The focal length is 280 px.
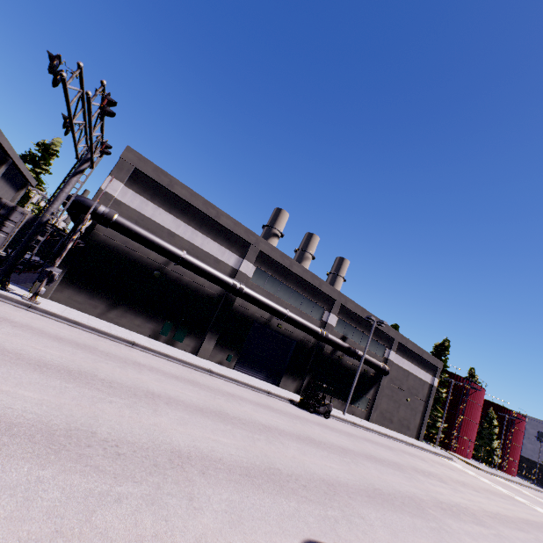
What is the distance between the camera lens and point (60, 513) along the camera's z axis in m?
3.52

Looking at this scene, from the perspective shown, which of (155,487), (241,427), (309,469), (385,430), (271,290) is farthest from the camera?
(385,430)

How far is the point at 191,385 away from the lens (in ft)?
42.6

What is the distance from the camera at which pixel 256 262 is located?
24284 millimetres

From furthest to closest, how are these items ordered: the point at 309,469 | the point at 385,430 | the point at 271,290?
1. the point at 385,430
2. the point at 271,290
3. the point at 309,469

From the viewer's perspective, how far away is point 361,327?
3115cm

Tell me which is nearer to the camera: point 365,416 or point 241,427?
point 241,427

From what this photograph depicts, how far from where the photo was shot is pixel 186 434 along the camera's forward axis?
24.5 ft

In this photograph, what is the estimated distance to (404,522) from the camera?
816 centimetres

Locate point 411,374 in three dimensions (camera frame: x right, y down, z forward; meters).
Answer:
(18.08, 13.36, 35.99)

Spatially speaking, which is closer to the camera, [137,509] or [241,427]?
[137,509]

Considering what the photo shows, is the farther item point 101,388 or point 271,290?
point 271,290

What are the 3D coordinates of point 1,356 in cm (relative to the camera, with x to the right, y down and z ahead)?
(-688, 217, 718)

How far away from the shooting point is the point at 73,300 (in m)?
17.6

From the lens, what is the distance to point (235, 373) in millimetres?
21528

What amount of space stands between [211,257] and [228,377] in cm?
913

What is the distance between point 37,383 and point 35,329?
17.7 ft

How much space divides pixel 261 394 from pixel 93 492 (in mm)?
15872

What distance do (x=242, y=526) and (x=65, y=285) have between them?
1784cm

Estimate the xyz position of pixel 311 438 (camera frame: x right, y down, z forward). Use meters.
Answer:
(1.91, 7.94, 13.28)

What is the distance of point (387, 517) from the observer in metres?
7.93

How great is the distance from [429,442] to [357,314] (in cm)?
3189

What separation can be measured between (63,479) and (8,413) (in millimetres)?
1983
